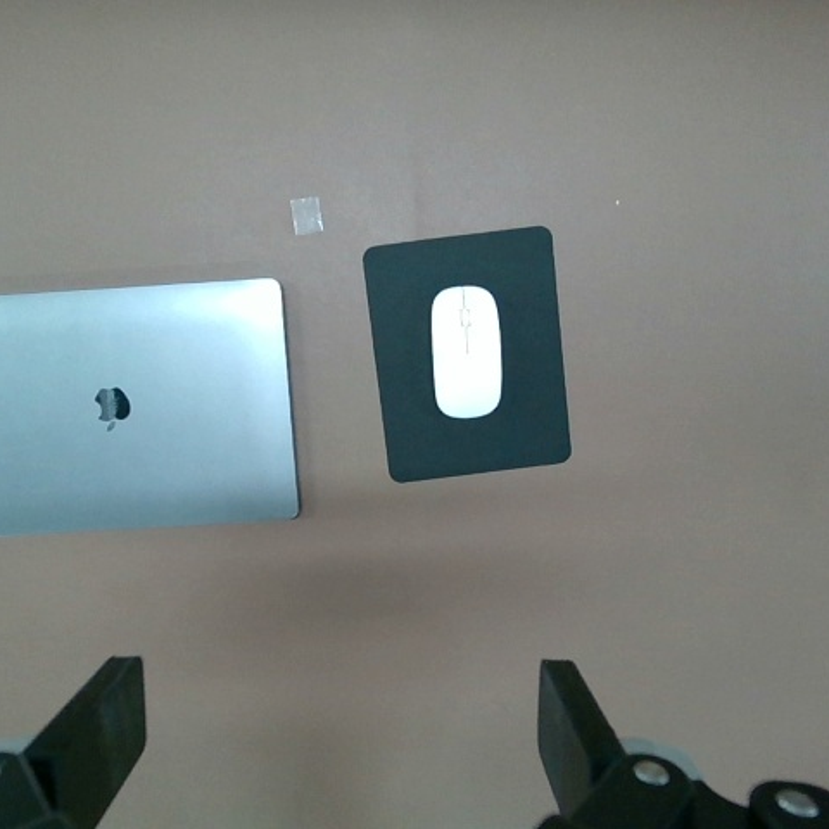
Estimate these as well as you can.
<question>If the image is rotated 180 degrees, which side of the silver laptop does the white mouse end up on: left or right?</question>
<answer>left</answer>
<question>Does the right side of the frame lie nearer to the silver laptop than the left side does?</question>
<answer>no</answer>
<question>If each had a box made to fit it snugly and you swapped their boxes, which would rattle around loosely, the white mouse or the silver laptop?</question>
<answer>the white mouse</answer>
